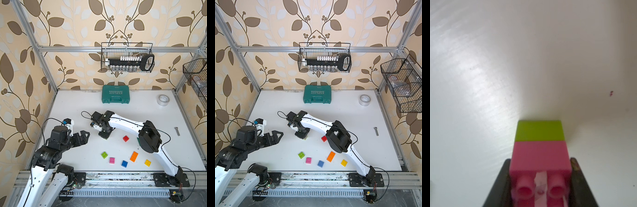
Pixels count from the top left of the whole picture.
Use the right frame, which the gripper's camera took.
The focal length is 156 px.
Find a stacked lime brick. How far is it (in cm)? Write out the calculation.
Position in the image: (539, 130)
Opposite edges: (516, 131), (563, 130)
Apparent size = √((563 - 516)² + (131 - 130)²) = 47 px
True size ≈ 3.1 cm
Depth = focal length · true size / apparent size = 156 · 3.1 / 47 = 10.3 cm
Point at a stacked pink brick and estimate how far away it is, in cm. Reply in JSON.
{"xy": [539, 155], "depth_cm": 8.3}
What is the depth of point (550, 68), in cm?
10.2
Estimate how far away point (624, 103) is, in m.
0.116
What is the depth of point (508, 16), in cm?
8.8
